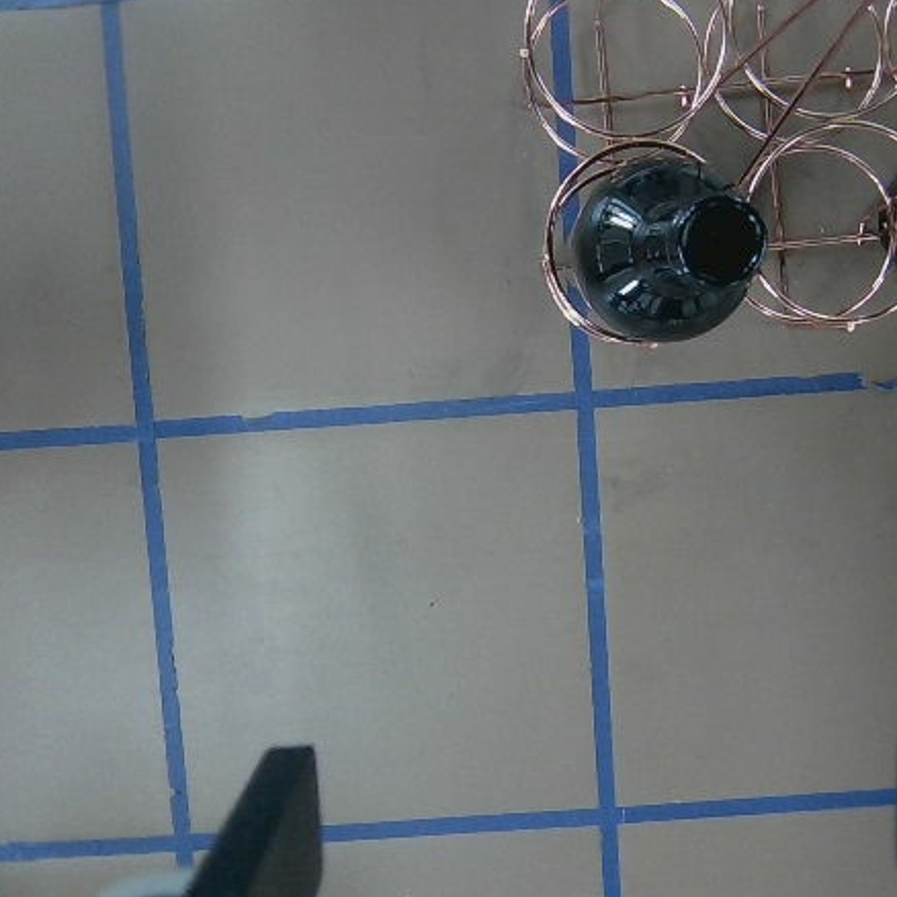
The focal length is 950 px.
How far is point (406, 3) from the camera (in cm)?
50.5
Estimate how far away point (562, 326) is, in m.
0.517
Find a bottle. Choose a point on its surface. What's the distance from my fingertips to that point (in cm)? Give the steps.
Where the fingertips would meet: at (602, 761), depth: about 16.0 cm
Bottle: at (670, 242), depth: about 27.3 cm
Ahead = object depth - fingertip depth = 27.3 - 16.0 = 11.3 cm
Right of the fingertips: about 2.7 cm
Down from the fingertips: about -10.7 cm
Total distance = sqrt(ahead^2 + right^2 + down^2) = sqrt(11.3^2 + 2.7^2 + (-10.7)^2) = 15.8 cm
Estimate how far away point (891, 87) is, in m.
0.504
